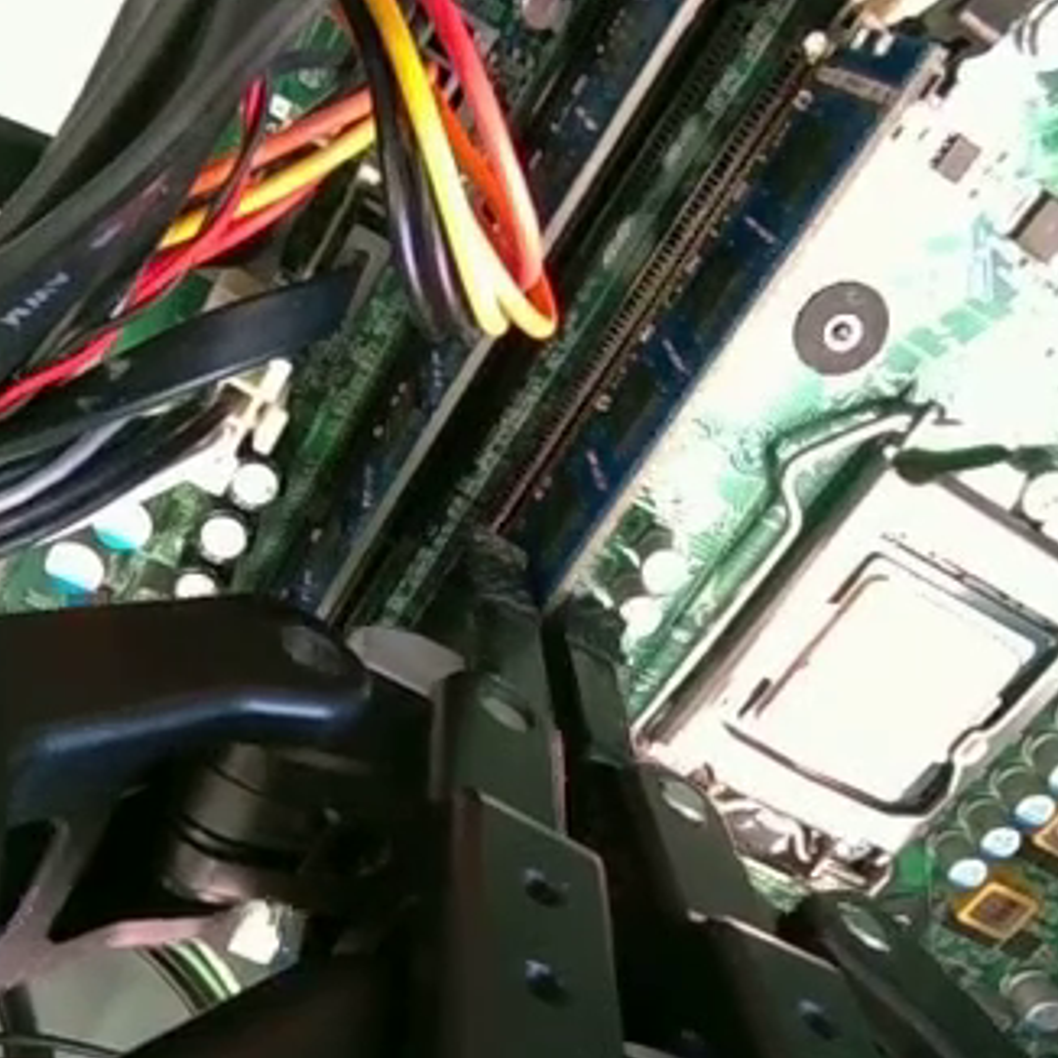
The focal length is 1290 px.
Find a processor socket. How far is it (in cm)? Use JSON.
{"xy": [887, 657], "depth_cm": 18.3}
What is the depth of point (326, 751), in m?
0.111
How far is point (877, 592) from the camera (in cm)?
17.8
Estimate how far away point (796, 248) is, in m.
0.147
